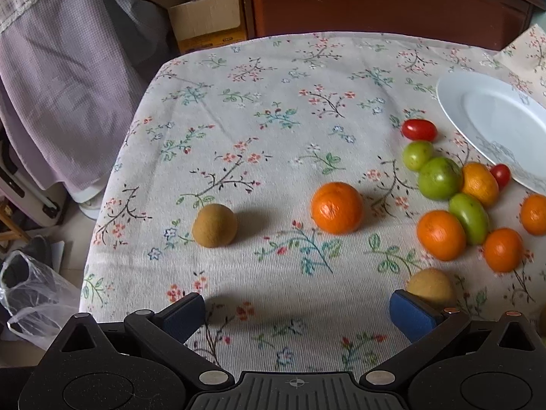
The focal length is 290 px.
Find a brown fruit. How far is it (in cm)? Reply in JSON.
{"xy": [215, 225], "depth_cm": 15.9}
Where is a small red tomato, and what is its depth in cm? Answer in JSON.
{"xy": [414, 128], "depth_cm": 21.4}
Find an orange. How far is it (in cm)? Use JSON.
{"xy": [440, 232], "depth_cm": 14.8}
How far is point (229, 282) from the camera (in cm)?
16.1
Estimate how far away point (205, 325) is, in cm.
14.7
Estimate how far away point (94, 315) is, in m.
0.143
